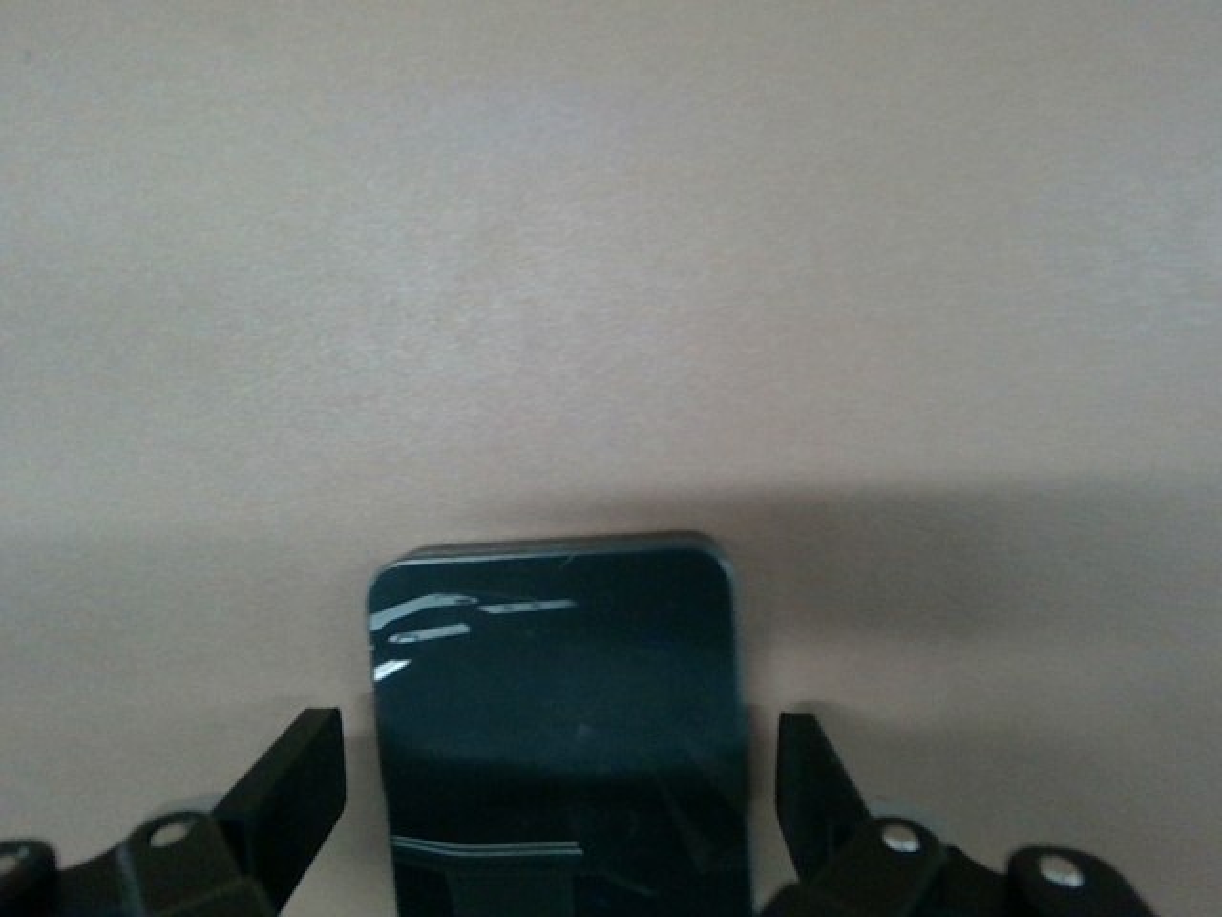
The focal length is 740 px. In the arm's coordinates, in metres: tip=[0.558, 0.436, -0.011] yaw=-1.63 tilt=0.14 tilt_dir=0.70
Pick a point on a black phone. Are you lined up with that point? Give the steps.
Black phone: at (556, 705)
Where the gripper would land: (567, 730)
Offset right in the image ≈ 0.002 m
Offset up in the image ≈ 0.013 m
Image right, in the arm's axes = (cos(yaw), sin(yaw)) = (cos(-1.63), sin(-1.63)) = (-0.059, -0.998)
Image up, in the arm's axes = (-sin(yaw), cos(yaw)) = (0.998, -0.059)
Move = offset right × image right + offset up × image up = 0.002 × (-0.059, -0.998) + 0.013 × (0.998, -0.059) = (0.013, -0.003) m
Goal = tip + move = (0.558, 0.436) + (0.013, -0.003) = (0.571, 0.433) m
Length of the move = √(0.013² + (-0.003)²) = 0.013 m
Lined up (within 0.02 m)? 0.013 < 0.02, so yes
